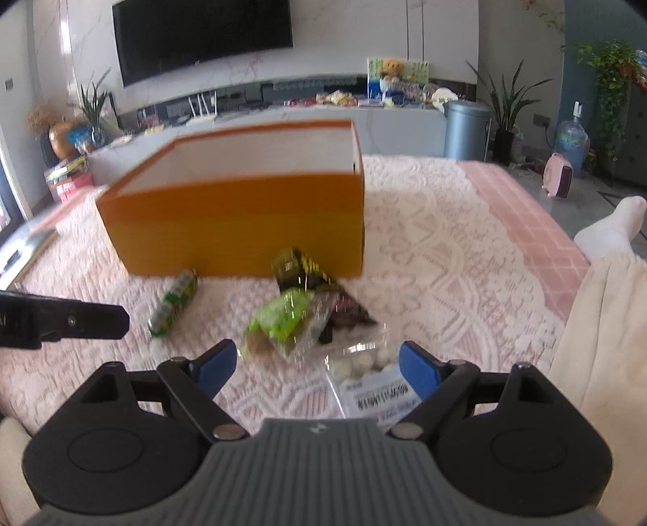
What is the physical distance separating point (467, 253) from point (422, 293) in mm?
96

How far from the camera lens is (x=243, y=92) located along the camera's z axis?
1694 millimetres

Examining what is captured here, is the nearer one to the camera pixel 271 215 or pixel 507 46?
pixel 271 215

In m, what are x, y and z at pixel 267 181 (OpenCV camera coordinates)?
(-0.046, -0.078, 0.246)

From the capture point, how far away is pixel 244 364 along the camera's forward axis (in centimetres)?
24.4

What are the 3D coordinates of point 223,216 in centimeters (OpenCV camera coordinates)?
(-9.3, -5.3, 27.1)

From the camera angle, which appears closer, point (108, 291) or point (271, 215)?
point (271, 215)

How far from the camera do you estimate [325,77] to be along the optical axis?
5.371ft

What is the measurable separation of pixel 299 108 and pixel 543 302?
1696mm

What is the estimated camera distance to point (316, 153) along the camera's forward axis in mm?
431

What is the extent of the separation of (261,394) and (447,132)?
1.711 meters

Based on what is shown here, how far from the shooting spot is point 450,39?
1.349 m

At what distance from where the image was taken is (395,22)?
1.320 metres

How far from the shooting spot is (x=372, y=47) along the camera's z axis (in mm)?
1460

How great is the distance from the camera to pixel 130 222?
0.280 m

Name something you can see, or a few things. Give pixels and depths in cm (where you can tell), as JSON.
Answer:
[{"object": "green packet", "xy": [283, 320], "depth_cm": 21.8}, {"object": "cream blanket", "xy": [597, 344]}, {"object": "dark packet", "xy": [301, 266], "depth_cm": 26.6}, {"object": "orange open-top box", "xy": [243, 225], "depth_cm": 27.7}]

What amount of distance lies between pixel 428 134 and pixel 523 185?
2.103 feet

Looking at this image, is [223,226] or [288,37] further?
[288,37]
